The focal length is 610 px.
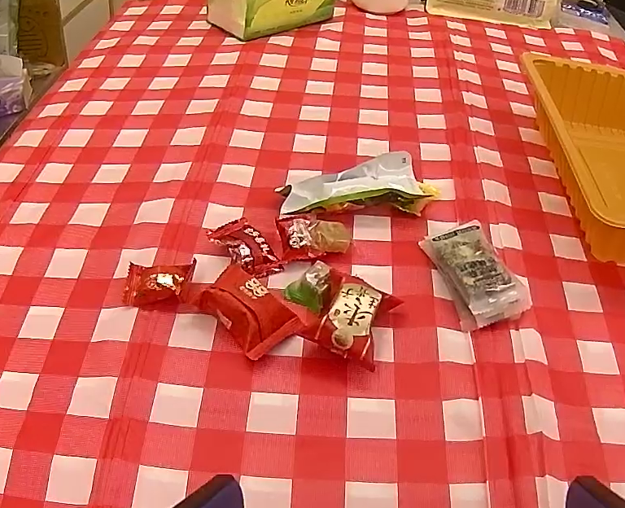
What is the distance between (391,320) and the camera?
1.298ft

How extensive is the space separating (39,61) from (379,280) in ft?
4.156

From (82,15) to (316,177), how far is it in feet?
4.092

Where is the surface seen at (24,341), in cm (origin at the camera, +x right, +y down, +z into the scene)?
(-19.6, 5.2, 37.5)

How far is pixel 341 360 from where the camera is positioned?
371mm

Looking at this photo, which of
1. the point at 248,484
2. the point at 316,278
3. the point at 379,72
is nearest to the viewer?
the point at 248,484

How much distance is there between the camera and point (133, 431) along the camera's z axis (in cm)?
32.9

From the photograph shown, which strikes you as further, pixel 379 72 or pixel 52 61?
pixel 52 61

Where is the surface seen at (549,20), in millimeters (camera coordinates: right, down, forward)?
(339, -361, 816)

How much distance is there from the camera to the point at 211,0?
730 mm

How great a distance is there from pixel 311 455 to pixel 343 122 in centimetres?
34.7

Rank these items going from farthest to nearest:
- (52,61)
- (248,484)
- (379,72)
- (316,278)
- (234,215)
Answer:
(52,61)
(379,72)
(234,215)
(316,278)
(248,484)

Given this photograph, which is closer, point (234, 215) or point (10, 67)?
point (234, 215)

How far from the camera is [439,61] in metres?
0.690

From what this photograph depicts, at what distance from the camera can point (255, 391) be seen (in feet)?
1.159

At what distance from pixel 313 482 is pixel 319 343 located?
0.086 metres

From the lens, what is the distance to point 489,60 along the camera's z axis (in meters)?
0.705

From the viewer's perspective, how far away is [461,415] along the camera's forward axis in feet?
1.119

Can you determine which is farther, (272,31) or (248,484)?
(272,31)

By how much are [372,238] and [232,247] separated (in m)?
0.105

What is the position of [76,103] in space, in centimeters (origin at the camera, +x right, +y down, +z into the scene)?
(-25.2, -16.3, 60.0)

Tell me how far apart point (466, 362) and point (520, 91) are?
406mm

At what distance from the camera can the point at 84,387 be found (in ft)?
1.149
